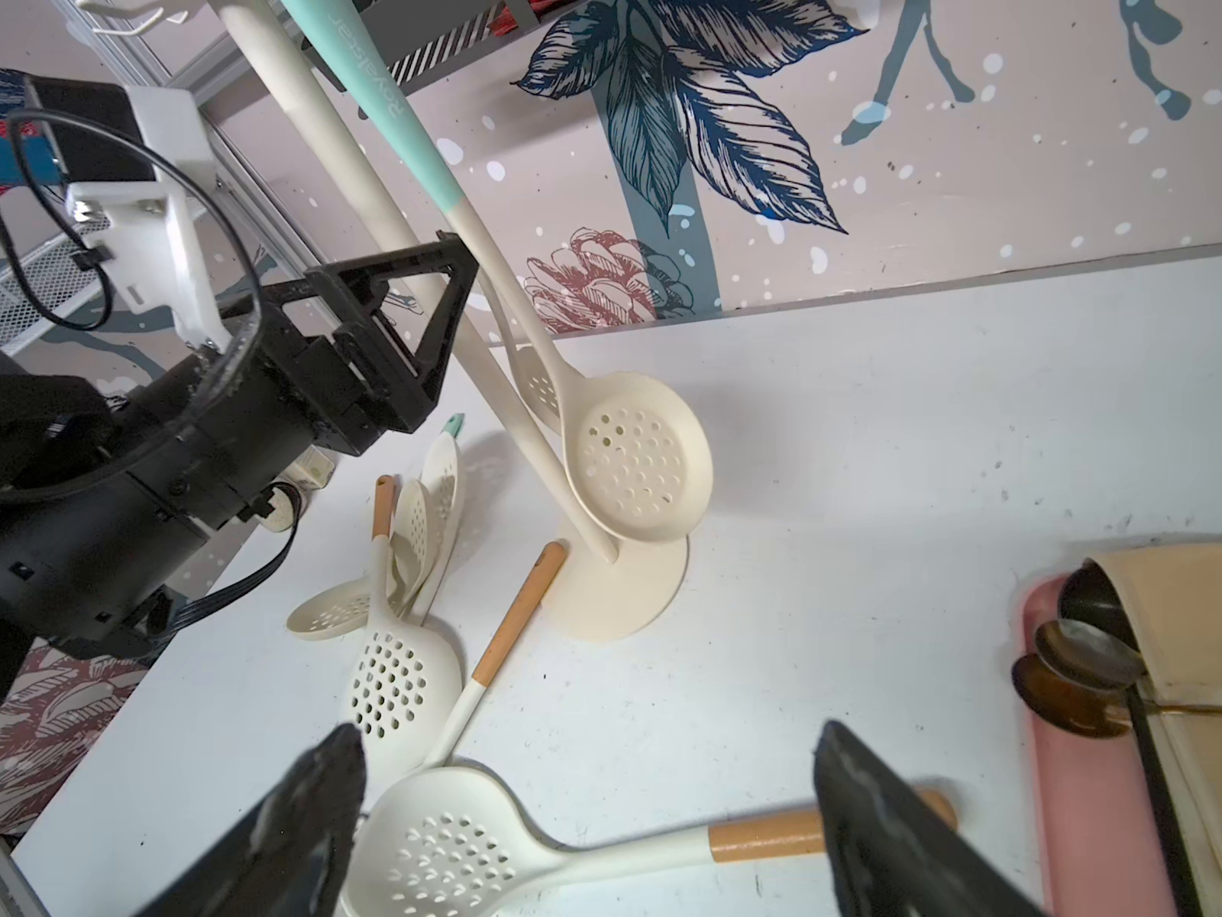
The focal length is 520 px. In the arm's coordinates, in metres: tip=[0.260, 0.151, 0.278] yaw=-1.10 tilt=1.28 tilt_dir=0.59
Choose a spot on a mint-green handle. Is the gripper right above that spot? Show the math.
Mint-green handle: pixel (369, 87)
Going straight down, the gripper lands: below the picture
Gap right in the picture ~ -0.062 m
Gap up in the picture ~ 0.213 m
Picture right, in the arm's axes = (cos(yaw), sin(yaw)) = (cos(-1.10), sin(-1.10)) = (0.454, -0.891)
Picture up, in the arm's axes = (-sin(yaw), cos(yaw)) = (0.891, 0.454)
Move = gap right * picture right + gap up * picture up = -0.062 * (0.454, -0.891) + 0.213 * (0.891, 0.454) = (0.162, 0.152) m
New position = tip + move = (0.260, 0.151) + (0.162, 0.152) = (0.422, 0.303) m
Length of the move = sqrt(0.162**2 + 0.152**2) = 0.222 m
Lined up (within 0.02 m)? 0.222 >= 0.02, so no
